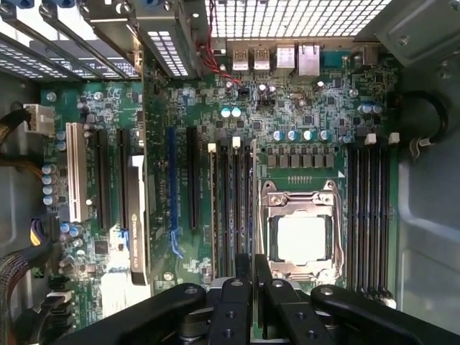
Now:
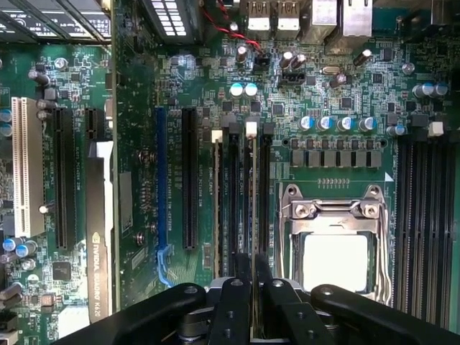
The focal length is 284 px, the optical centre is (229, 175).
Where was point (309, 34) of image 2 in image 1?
[277, 71]
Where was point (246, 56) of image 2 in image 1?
[233, 87]
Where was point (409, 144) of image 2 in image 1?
[354, 149]
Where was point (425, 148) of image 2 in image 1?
[367, 152]
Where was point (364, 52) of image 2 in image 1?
[318, 83]
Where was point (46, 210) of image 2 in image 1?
[90, 202]
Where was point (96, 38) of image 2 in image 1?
[123, 77]
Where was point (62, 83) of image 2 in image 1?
[99, 110]
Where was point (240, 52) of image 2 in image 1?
[227, 85]
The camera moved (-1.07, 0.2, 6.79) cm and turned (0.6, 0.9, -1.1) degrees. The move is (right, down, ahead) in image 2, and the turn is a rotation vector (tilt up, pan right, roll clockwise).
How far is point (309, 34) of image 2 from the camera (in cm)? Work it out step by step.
Match in image 1: (277, 71)
Lens distortion: small
Corrected for the turn = (277, 71) rotated by (-0.6, -0.9, 1.1) degrees = (274, 76)
Shift in y = 76 - 34 = 42 px
Pixels from centre = 76 - 175 = -99 px
Depth = (focal length * move down - pixels from centre * move ahead) / shift = (284 * 0.2 - (-99) * 6.79) / 42 = (56.8 - (-672.21)) / 42 = 729.01 / 42 = 17.4 cm
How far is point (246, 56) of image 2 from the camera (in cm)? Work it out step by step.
Match in image 1: (233, 87)
Lens distortion: small
Corrected for the turn = (233, 87) rotated by (-0.6, -0.9, 1.1) degrees = (230, 90)
Shift in y = 90 - 56 = 34 px
Pixels from centre = 90 - 175 = -85 px
Depth = (focal length * move down - pixels from centre * move ahead) / shift = (284 * 0.2 - (-85) * 6.79) / 34 = (56.8 - (-577.15)) / 34 = 633.95 / 34 = 18.6 cm
